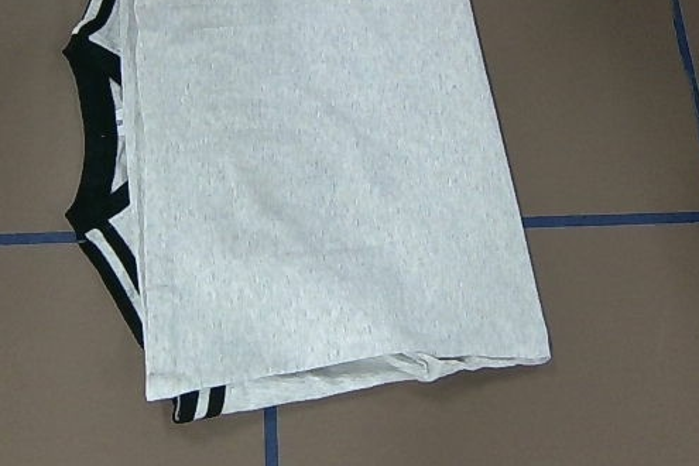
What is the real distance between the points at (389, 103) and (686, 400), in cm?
34.9
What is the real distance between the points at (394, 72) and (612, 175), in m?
0.215
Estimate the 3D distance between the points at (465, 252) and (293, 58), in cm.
23.4
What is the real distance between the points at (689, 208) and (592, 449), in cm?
22.8
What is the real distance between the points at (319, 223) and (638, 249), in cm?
27.7
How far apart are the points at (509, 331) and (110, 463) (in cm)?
33.1
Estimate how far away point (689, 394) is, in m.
0.790
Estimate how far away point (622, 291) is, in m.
0.824
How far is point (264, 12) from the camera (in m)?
0.915
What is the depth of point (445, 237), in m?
0.830
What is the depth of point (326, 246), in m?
0.818
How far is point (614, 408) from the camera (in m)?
0.781
